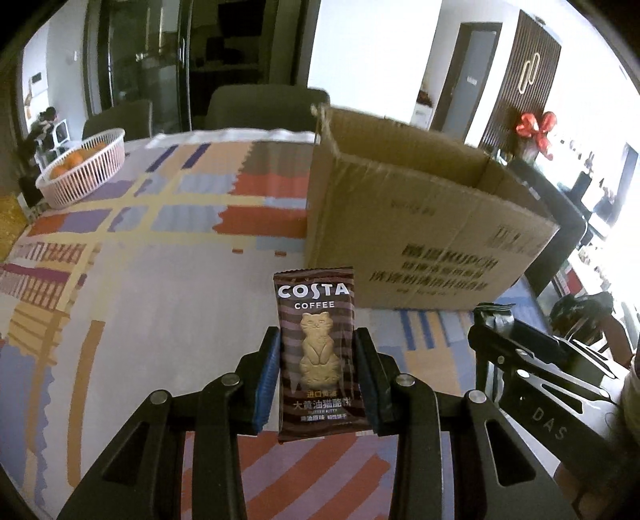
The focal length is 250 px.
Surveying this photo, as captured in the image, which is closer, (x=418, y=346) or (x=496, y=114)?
(x=418, y=346)

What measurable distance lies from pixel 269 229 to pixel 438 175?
0.229 meters

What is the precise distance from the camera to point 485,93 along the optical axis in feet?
5.094

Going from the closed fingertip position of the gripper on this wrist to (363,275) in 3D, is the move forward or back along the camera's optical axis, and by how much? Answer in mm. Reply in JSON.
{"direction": "forward", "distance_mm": 70}

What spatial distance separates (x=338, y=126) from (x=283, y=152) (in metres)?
0.269

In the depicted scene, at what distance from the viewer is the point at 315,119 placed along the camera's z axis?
2.050 ft

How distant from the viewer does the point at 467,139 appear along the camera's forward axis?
6.612 feet

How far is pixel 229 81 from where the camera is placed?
2.157 meters

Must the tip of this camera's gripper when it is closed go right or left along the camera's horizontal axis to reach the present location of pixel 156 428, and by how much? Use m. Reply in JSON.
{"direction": "left", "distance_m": 0.045}

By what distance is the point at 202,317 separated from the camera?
0.215m

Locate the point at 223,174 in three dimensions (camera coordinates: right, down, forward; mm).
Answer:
(-163, -170, 384)

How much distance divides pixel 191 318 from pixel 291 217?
0.185m

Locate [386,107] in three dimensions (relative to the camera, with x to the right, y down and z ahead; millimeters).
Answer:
(384, -913, 1105)

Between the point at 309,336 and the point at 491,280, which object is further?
the point at 491,280

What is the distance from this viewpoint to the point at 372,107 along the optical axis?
110.8cm

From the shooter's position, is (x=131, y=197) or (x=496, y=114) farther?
(x=496, y=114)

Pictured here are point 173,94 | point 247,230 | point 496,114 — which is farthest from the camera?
point 496,114

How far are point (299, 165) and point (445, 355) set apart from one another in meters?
0.394

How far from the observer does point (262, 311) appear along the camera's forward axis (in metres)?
0.229

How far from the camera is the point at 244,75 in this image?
6.957ft

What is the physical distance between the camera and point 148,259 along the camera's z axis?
247 millimetres

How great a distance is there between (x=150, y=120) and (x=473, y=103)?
330.8cm

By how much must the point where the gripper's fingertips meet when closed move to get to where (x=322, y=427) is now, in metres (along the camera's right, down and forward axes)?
(0.003, 0.036, -0.034)

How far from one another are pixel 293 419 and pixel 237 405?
0.042 metres

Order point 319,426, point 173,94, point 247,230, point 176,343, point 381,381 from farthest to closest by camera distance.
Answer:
point 173,94, point 247,230, point 176,343, point 319,426, point 381,381

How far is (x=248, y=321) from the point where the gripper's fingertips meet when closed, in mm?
111

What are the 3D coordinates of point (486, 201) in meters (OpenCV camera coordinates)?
(0.117, -0.049, 0.135)
